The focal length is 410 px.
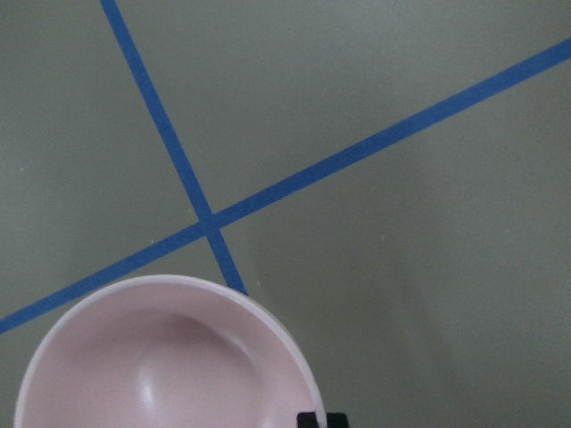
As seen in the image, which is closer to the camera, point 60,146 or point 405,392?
point 405,392

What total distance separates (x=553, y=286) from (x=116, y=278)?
26.4 cm

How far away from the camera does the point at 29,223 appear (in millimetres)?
290

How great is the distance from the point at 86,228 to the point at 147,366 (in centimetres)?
11.8

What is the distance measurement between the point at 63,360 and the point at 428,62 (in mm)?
242

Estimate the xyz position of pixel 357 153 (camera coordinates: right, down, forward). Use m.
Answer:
(0.042, -0.035, 0.242)

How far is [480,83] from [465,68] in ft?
0.039

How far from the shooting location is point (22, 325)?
0.290 m

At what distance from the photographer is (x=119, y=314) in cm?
19.1

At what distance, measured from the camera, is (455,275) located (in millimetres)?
231

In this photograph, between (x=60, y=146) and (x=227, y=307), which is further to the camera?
(x=60, y=146)

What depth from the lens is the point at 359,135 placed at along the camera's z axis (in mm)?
242

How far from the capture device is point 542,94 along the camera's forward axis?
8.73 inches

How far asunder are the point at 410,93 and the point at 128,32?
18.9 centimetres

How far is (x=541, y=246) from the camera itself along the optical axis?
22.3 cm

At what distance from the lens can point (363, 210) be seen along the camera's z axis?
0.241 m

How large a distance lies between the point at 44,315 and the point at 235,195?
16.2 cm

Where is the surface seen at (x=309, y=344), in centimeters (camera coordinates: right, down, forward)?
(1.4, 8.0, 24.9)

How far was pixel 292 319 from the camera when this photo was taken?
25.1 cm

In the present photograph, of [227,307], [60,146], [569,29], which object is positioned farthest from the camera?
[60,146]

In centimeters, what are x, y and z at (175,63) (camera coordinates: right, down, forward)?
(-7.2, -9.7, 26.7)

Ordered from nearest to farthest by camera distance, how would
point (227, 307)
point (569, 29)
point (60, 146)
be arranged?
point (227, 307)
point (569, 29)
point (60, 146)

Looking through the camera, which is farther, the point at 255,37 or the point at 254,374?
the point at 255,37
